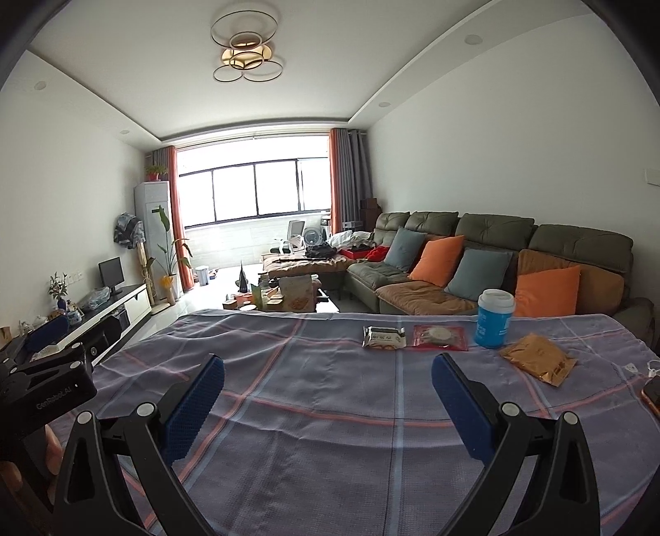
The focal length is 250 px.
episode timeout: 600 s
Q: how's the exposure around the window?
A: Overexposed, blown out to white
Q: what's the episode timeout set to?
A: The episode timeout is 600 s.
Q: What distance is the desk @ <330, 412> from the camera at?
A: 9.0 in
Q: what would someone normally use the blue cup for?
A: It's normally used for holding a drink.
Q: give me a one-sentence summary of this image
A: A gripper's view over a cloth-covered table holding a paper cup and some packets, with a living room with a long sofa and a bright window behind it.
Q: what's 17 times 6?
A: 102
